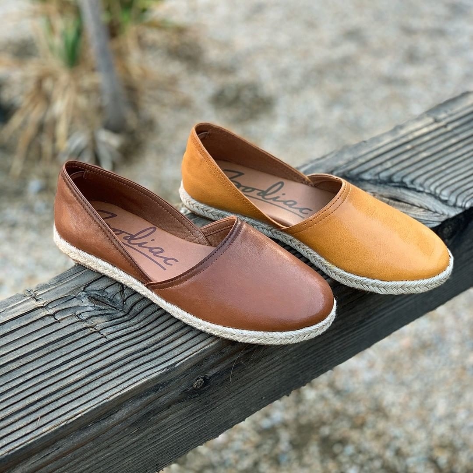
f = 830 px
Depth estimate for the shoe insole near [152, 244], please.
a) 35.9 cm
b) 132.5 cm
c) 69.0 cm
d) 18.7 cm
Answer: c
